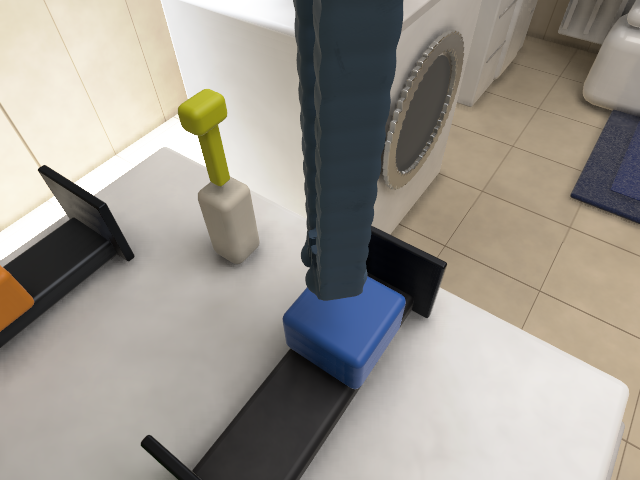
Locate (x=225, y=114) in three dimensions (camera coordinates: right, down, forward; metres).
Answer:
(-0.091, -0.121, 0.435)

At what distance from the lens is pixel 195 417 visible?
17.78 inches

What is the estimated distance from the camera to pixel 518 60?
2503 mm

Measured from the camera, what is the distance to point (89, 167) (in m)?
1.958

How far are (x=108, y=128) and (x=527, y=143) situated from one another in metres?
1.855

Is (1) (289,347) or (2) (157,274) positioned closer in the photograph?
(1) (289,347)

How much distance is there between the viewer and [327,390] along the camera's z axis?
0.436 meters

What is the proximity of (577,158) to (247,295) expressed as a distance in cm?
192.0

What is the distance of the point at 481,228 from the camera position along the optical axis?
5.656 feet

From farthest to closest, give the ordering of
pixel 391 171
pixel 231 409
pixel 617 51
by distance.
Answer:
pixel 617 51 > pixel 391 171 > pixel 231 409

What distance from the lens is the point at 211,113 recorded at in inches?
16.47

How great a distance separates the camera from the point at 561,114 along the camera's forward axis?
85.74 inches

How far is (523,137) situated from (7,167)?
213.7 centimetres

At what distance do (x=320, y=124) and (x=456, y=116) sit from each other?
2.147 metres

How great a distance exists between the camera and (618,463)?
3.914 ft

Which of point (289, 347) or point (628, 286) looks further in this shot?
point (628, 286)

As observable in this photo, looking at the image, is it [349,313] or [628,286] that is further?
[628,286]

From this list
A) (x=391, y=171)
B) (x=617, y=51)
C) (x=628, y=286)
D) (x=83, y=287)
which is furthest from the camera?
(x=617, y=51)

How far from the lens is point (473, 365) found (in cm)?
48.1

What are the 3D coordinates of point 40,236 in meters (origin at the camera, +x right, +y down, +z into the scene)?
(-0.377, -0.005, 0.609)

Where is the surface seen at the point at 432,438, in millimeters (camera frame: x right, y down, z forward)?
(108, 191, 435)

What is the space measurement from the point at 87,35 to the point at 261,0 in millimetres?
990

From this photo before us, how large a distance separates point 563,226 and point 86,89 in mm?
1935
